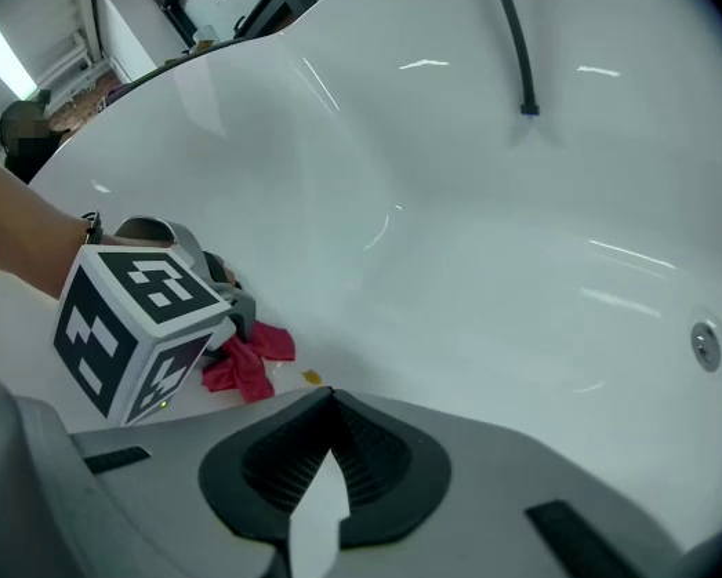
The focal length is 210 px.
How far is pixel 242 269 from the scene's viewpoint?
252 mm

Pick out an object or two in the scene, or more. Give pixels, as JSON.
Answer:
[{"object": "dark hose", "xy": [514, 18]}]

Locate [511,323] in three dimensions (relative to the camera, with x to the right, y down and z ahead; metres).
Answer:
(0.180, 0.041, 0.222)

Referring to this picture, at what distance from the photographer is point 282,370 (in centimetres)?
25.5

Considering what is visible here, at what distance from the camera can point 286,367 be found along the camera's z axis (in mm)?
258

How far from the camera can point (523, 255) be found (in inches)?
9.79

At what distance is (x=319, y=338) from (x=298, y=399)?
0.660ft

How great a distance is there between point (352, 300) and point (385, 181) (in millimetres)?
217

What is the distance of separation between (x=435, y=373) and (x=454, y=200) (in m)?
0.265

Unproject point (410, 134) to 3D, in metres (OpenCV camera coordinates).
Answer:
(0.085, -0.247, 0.286)

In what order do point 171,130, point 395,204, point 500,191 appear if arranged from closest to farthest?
1. point 171,130
2. point 500,191
3. point 395,204

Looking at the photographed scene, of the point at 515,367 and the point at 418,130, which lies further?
the point at 418,130

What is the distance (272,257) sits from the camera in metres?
0.273

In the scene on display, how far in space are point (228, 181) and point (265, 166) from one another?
0.058 metres

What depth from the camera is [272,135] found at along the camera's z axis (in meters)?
0.251

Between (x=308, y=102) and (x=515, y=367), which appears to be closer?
(x=515, y=367)

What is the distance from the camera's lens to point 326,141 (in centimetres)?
29.5

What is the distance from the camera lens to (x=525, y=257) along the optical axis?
24.7cm
